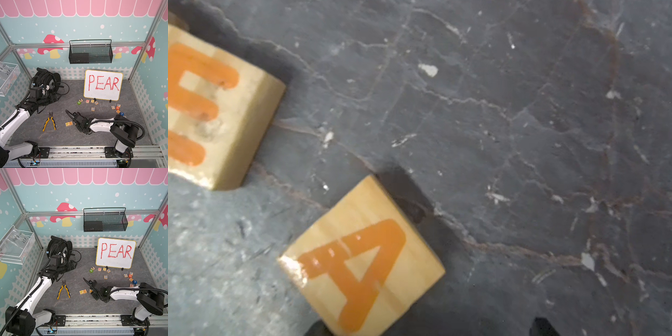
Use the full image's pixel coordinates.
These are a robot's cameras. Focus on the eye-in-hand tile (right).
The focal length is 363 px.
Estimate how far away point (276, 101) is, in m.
0.099
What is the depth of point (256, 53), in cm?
10.3
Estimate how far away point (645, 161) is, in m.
0.114
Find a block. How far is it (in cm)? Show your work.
Pixel: (364, 266)
Edge pixels: (314, 310), (411, 223)
Apparent span = √((411 - 314)² + (310 - 223)²) = 130 px
True span ≈ 3.0 cm
Distance from the camera = focal length × true span / apparent span = 363 × 3.0 / 130 = 8.4 cm
